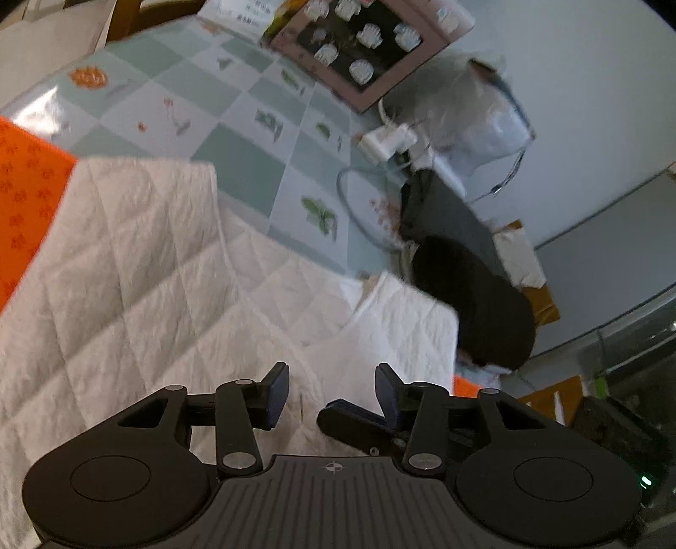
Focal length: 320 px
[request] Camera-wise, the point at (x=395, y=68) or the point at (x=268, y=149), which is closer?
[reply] point at (x=268, y=149)
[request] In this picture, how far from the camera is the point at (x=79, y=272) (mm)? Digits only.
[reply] 121
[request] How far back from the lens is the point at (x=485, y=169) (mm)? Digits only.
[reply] 639
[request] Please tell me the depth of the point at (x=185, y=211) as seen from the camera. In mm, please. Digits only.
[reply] 177
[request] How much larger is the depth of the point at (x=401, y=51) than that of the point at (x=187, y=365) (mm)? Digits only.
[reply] 337
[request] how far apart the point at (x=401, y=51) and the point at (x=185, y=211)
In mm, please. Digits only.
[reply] 588
